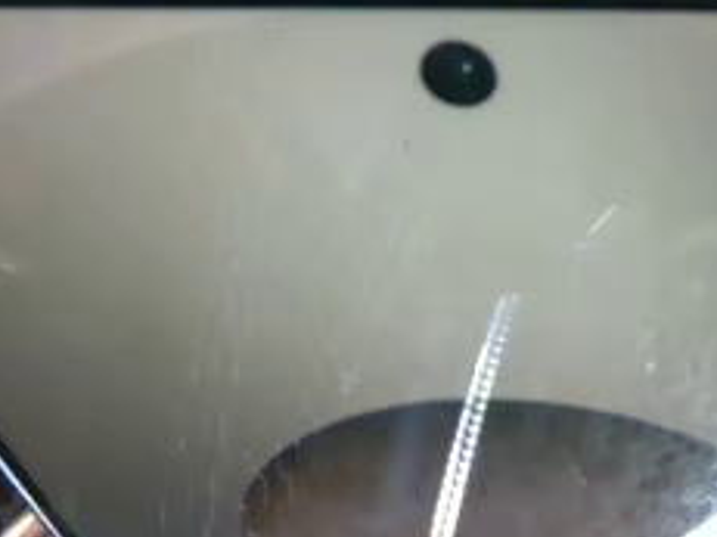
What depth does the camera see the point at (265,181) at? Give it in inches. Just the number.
2.5
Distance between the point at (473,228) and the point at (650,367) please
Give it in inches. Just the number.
0.6
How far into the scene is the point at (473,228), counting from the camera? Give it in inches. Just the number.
2.4
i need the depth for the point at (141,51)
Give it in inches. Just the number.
2.3
